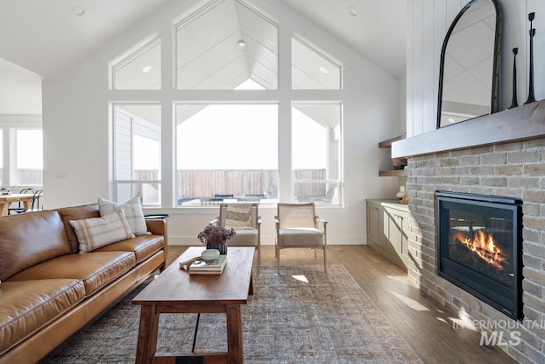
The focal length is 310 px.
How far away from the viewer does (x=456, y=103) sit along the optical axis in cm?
249

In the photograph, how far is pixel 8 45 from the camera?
157 inches

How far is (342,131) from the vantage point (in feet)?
16.9

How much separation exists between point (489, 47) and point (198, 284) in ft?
8.35

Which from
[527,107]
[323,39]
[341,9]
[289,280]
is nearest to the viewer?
[527,107]

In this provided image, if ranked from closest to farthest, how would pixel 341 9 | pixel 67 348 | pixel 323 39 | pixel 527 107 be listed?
pixel 527 107
pixel 67 348
pixel 341 9
pixel 323 39

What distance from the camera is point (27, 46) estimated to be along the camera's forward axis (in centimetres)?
415

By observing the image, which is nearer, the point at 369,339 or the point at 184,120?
the point at 369,339

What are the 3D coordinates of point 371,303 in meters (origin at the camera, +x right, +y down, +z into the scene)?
(0.88, 1.08, 2.72)

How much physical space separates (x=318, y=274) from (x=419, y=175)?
1.53 metres

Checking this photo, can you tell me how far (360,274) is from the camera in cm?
354

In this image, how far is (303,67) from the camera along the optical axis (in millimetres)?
5118

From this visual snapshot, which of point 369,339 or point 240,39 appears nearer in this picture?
point 369,339

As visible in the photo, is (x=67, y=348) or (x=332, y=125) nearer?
(x=67, y=348)

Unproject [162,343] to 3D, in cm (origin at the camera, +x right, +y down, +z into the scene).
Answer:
(-74, 109, 207)

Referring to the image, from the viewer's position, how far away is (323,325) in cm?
230

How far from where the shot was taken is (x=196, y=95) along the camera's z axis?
5055mm

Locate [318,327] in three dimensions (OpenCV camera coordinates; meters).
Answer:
(0.34, 1.08, 2.28)

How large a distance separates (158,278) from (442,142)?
7.92 feet

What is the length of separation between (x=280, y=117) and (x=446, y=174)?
2960mm

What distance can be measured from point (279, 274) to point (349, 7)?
3620mm

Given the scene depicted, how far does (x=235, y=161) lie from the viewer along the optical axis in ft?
17.2

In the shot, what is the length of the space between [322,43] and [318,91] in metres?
0.78
